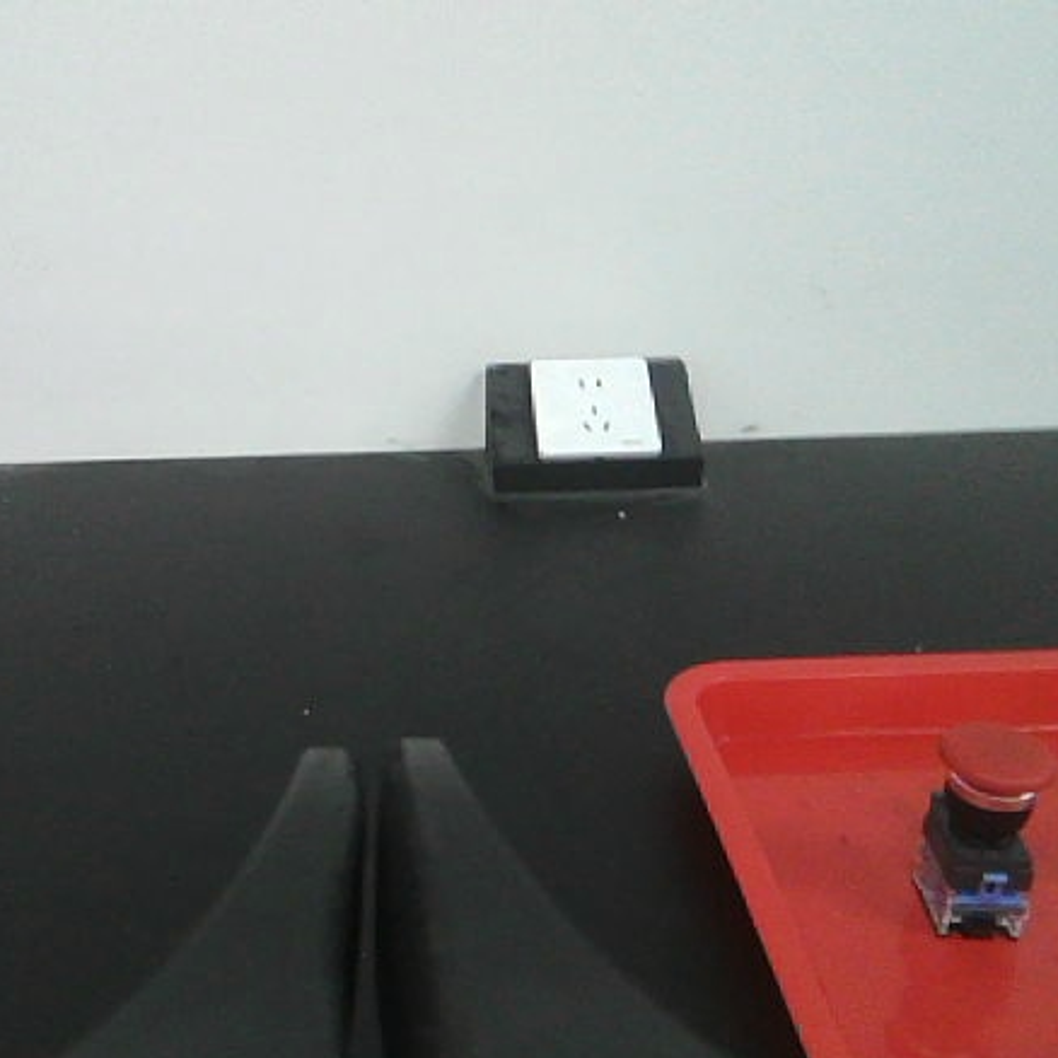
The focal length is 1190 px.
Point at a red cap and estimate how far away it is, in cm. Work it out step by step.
Pixel: (1006, 762)
Edges: (945, 759), (1054, 759)
Span in the image = 1054 - 945 = 109 px
Physical span ~ 3.7 cm
Distance = focal length * physical span / span in the image = 1190 * 3.7 / 109 = 40.4 cm
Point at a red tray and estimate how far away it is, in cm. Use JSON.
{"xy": [962, 1044], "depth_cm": 40.2}
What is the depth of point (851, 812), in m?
0.511
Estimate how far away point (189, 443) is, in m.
0.915
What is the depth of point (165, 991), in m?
0.073
